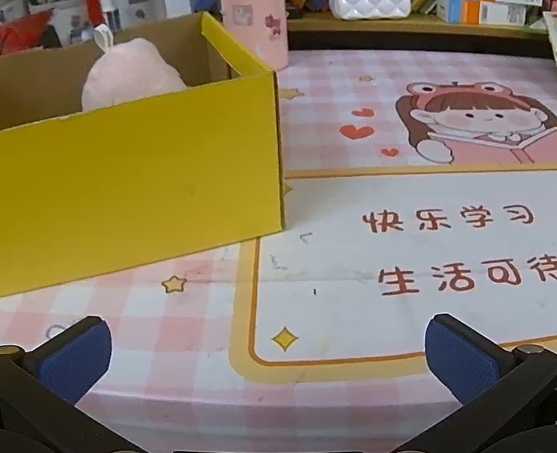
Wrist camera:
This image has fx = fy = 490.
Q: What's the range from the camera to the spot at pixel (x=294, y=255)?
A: 327 mm
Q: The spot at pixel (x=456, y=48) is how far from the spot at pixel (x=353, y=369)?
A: 637 mm
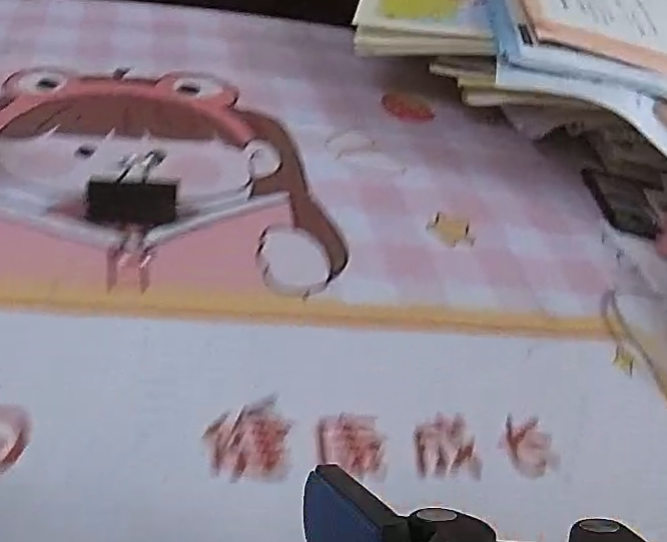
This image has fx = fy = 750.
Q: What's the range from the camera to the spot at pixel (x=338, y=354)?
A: 295 mm
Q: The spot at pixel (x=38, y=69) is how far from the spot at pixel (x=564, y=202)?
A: 334 mm
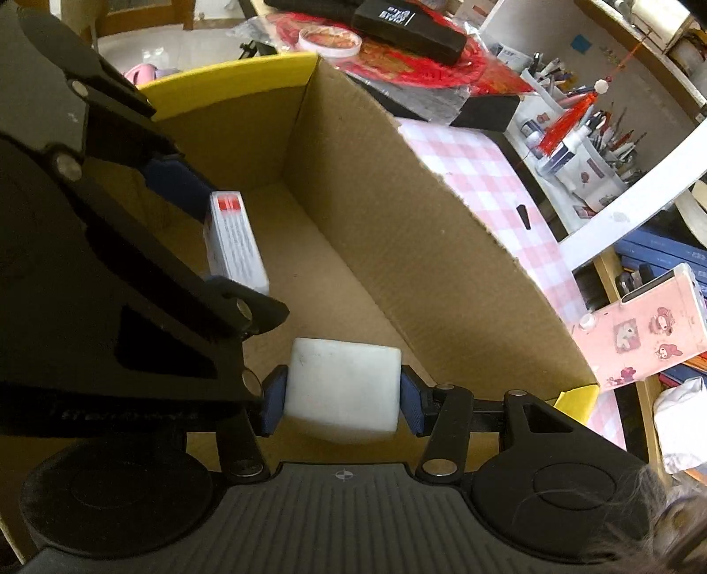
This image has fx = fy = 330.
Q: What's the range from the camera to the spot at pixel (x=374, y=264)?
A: 214 mm
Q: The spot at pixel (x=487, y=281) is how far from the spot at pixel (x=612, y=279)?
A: 319 mm
